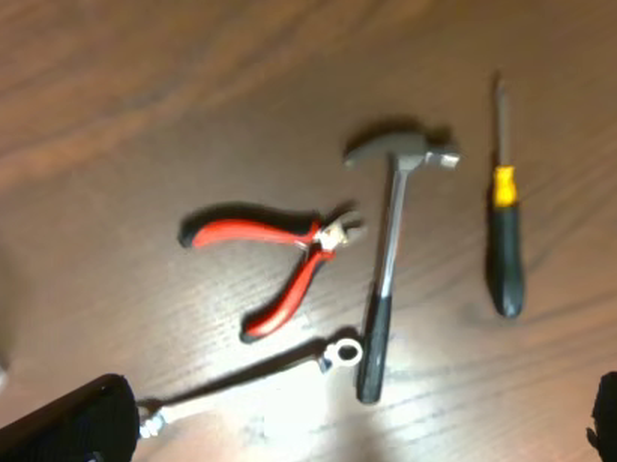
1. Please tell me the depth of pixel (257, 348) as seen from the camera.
323mm
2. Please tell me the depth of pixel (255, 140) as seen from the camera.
284mm
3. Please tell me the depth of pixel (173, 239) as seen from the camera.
300mm
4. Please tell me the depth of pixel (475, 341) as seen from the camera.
327mm
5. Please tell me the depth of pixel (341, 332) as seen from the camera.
321mm
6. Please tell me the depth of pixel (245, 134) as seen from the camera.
283mm
